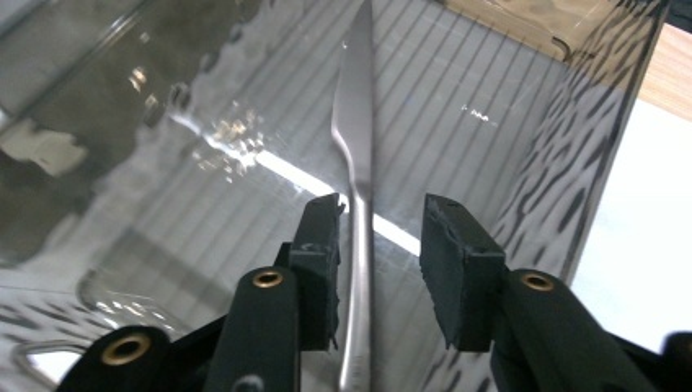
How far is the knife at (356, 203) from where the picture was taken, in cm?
16.9 centimeters, roughly.
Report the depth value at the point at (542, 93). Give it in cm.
Somewhere near 19.6 centimeters.
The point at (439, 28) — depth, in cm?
That's 21.0 centimeters.
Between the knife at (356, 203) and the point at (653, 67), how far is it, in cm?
About 20.8 centimeters, straight-line.
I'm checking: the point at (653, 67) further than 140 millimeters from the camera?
yep
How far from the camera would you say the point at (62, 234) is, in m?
Looks like 0.160 meters.
